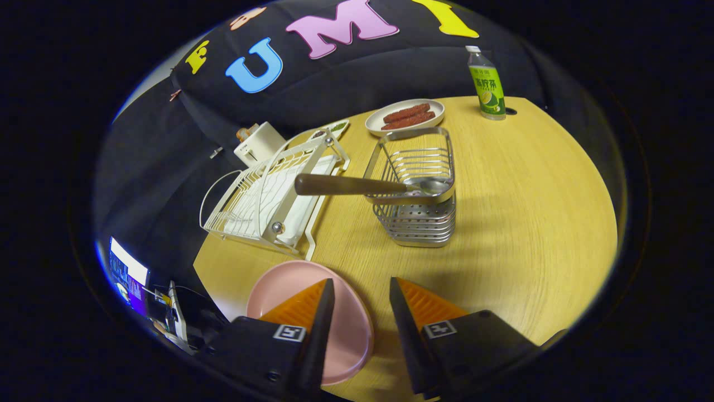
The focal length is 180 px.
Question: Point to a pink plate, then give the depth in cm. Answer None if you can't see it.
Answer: x=348, y=329, 14.9 centimeters

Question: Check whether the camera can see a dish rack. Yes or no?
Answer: Yes.

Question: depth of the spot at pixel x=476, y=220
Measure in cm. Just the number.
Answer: 18.3

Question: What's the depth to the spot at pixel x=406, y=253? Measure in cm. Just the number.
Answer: 19.8

